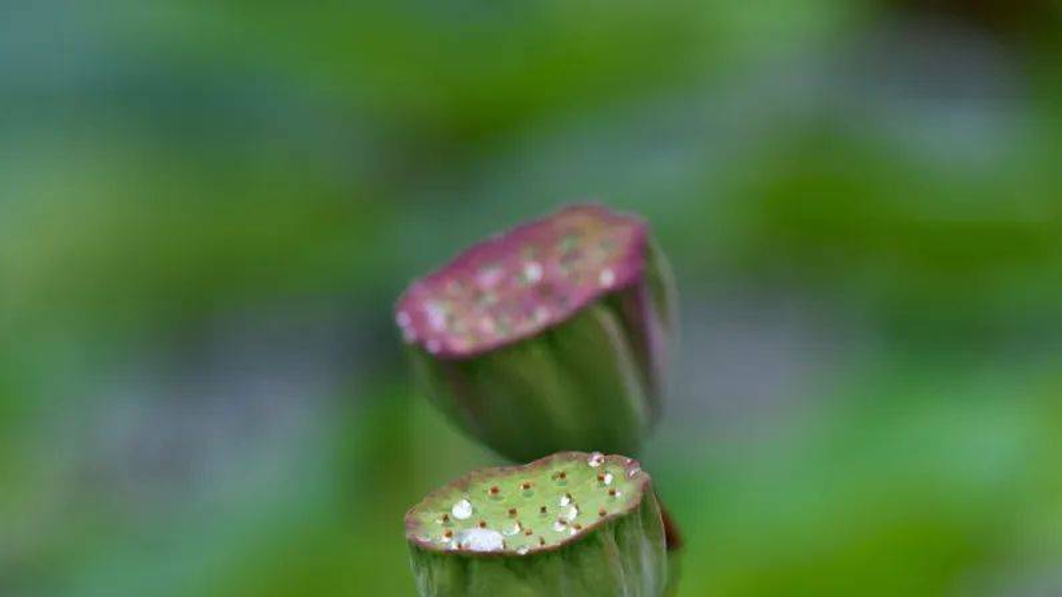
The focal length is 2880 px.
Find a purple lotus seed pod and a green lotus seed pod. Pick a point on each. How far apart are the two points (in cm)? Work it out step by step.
Purple lotus seed pod: pixel (548, 335), depth ≈ 82.8 cm
Green lotus seed pod: pixel (544, 585), depth ≈ 75.3 cm
Gap in the image plane ≈ 6.8 cm
Depth gap = 82.8 - 75.3 = 7.5 cm
Straight-line distance = √(gap in the image plane² + depth gap²) = √(6.8² + 7.5²) = 10.1 cm
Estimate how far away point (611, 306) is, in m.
0.84
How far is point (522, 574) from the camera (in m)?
0.75
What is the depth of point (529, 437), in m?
0.84
